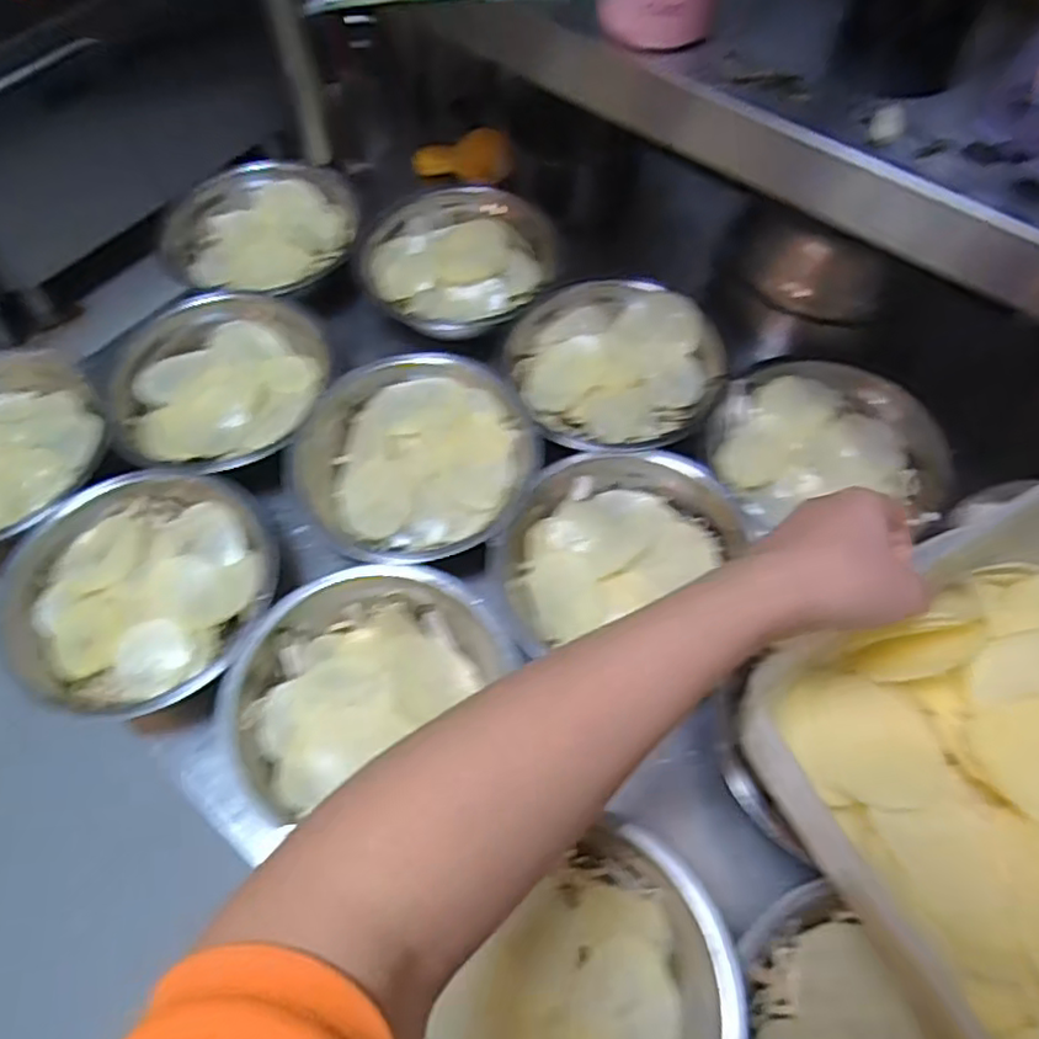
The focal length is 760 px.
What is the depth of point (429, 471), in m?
0.597
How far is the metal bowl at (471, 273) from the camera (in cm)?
74.8
